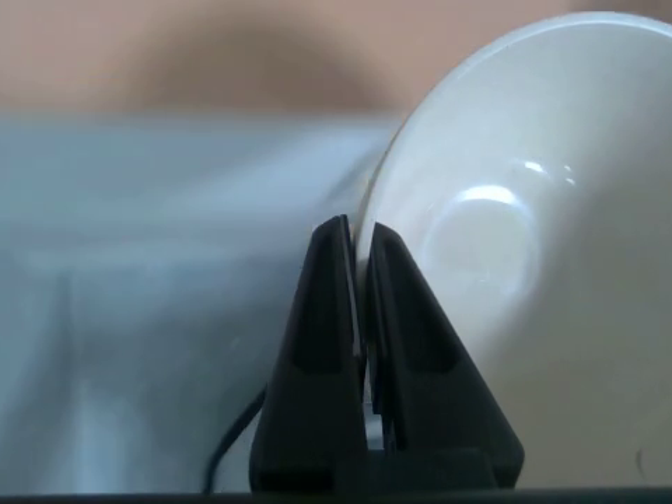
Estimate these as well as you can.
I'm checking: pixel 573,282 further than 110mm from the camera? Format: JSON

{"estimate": true}

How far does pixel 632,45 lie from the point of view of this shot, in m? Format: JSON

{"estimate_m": 0.128}

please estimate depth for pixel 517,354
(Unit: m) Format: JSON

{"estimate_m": 0.179}

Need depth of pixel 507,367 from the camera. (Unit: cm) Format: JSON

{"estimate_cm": 17.7}

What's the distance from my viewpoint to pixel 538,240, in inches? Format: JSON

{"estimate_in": 7.1}

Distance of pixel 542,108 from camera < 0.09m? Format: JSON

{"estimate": false}

